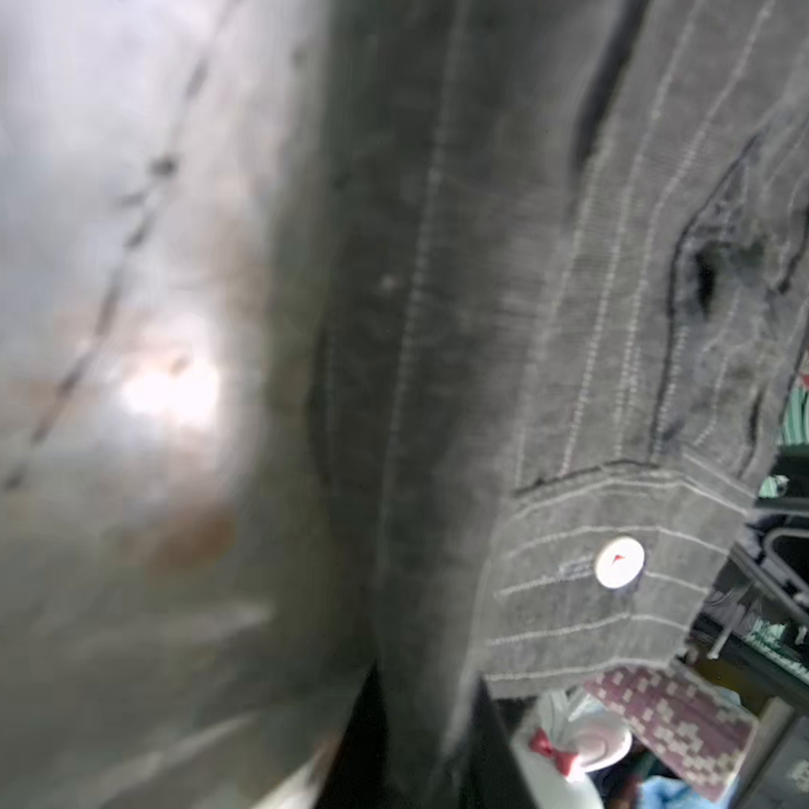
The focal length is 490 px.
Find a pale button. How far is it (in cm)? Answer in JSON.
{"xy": [622, 554], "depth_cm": 9.4}
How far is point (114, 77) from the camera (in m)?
0.035
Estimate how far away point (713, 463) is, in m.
0.102
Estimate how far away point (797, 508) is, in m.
0.162
